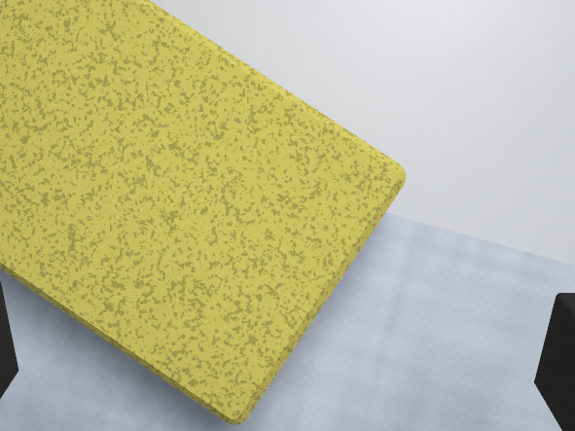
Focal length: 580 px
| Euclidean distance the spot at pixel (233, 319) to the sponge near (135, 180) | 38 mm. |
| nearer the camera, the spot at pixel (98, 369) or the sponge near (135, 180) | The sponge near (135, 180). |
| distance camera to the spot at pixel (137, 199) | 129 mm. |
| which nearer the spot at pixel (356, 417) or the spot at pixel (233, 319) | The spot at pixel (233, 319). |
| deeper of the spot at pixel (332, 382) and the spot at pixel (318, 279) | The spot at pixel (332, 382). |
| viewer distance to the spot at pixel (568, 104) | 150 mm. |
